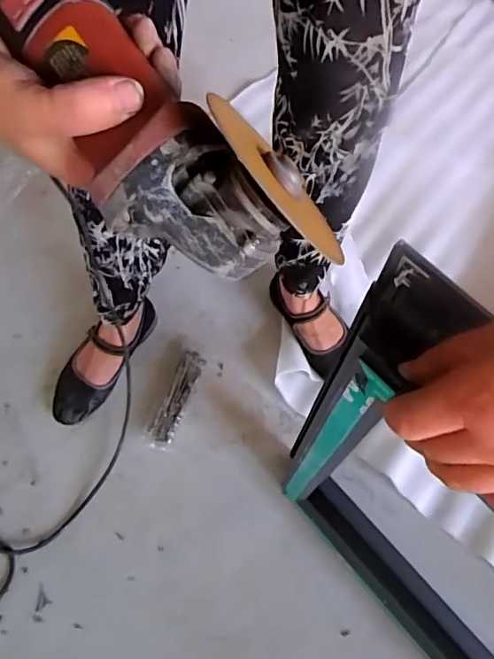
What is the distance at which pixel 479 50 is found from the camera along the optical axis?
53.49 inches

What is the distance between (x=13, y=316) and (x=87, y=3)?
80.3 cm

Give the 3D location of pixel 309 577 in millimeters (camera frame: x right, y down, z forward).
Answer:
(94, 375, 757)

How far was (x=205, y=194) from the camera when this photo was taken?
0.796 ft

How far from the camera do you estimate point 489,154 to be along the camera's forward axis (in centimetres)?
118.7

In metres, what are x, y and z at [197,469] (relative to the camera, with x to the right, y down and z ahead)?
(-0.081, 0.230, 0.825)

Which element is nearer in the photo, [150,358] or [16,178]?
[150,358]

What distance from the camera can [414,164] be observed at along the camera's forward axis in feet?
3.632

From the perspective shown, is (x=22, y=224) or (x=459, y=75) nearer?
(x=22, y=224)

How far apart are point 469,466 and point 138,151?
217 mm

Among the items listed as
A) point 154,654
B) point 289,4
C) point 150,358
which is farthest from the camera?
point 150,358

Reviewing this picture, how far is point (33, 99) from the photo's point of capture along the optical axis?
9.31 inches

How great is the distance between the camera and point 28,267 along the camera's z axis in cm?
103.2

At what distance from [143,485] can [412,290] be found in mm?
620

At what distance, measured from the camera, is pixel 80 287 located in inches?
39.63

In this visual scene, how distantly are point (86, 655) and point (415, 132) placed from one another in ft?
3.984

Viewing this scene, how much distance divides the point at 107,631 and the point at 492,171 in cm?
118.8

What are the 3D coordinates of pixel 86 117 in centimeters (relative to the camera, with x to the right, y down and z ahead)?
(-7.6, -10.0, 23.6)

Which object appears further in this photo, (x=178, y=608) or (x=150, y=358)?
(x=150, y=358)

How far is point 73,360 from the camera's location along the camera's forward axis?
0.873 metres

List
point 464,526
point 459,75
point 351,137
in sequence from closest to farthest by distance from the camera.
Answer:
point 351,137, point 464,526, point 459,75

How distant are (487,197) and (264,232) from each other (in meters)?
1.025

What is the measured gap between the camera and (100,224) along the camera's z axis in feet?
2.150
